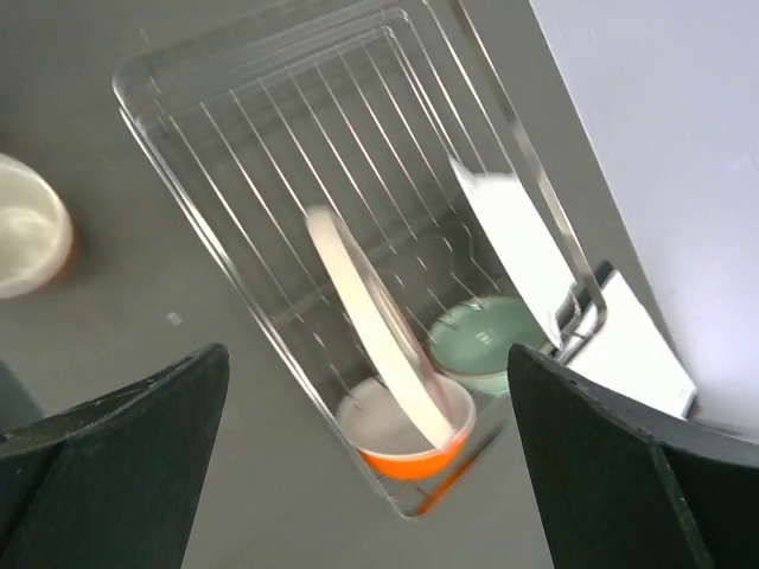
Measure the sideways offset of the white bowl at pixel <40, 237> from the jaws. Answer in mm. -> 260 millimetres to the left
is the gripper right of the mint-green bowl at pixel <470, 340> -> No
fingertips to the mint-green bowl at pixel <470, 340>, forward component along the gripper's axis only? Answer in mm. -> Roughly 185 millimetres
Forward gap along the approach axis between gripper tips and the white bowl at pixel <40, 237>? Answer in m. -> Roughly 0.181 metres
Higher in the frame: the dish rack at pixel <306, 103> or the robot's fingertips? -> The dish rack at pixel <306, 103>
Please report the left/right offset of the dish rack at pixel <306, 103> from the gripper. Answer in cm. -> 6.9 centimetres to the left
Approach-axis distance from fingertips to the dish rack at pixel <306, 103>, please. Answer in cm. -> Roughly 36.6 centimetres
